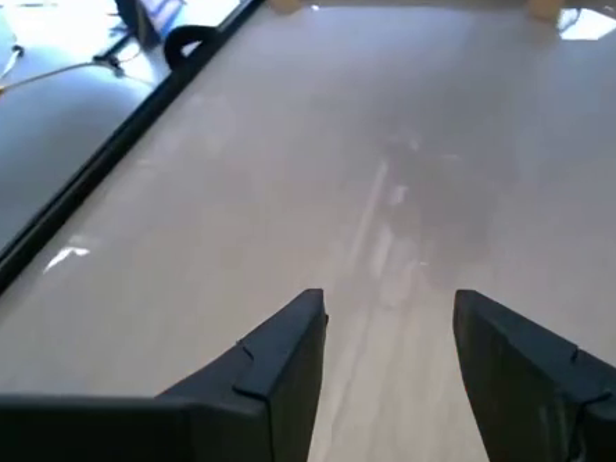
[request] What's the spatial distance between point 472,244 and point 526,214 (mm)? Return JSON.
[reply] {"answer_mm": 53}
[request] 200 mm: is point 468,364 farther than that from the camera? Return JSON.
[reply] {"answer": false}
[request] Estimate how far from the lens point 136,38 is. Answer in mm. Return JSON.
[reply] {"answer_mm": 2930}
